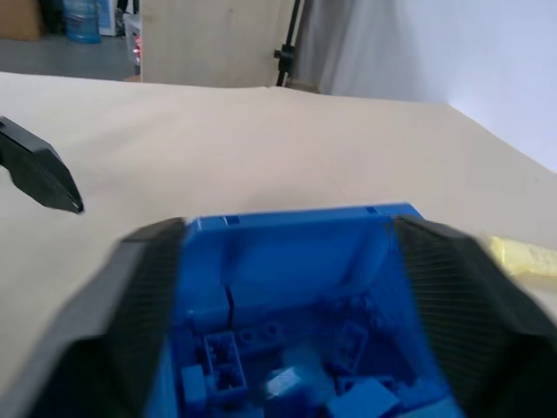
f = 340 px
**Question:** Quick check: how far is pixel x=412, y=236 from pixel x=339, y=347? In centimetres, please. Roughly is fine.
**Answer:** 15 cm

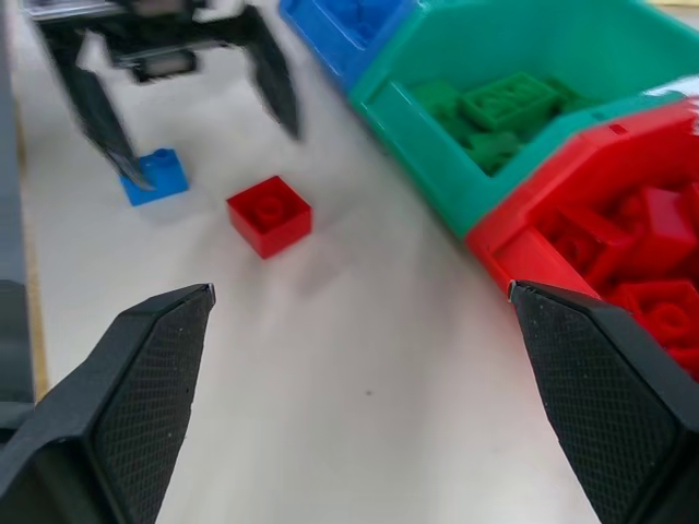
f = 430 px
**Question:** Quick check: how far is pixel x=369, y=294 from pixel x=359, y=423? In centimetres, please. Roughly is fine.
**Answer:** 6 cm

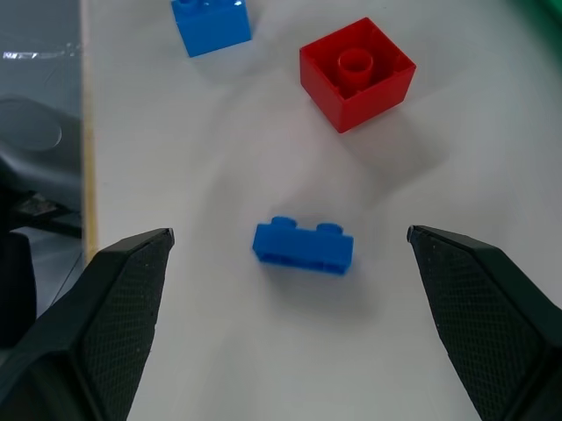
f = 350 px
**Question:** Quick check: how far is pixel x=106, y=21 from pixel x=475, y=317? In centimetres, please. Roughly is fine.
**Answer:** 21 cm

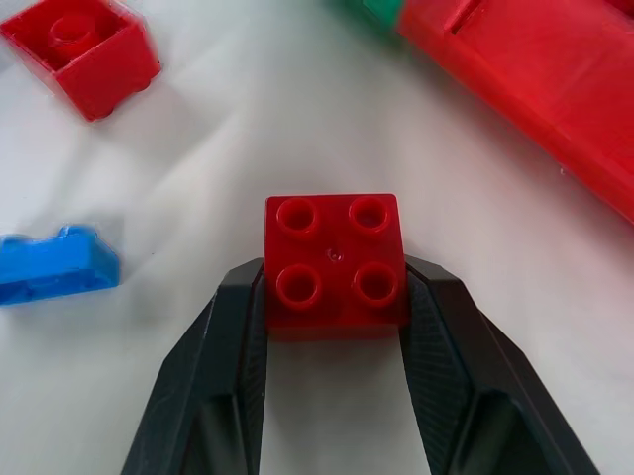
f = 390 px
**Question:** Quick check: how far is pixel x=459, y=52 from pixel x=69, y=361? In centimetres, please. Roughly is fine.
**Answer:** 13 cm

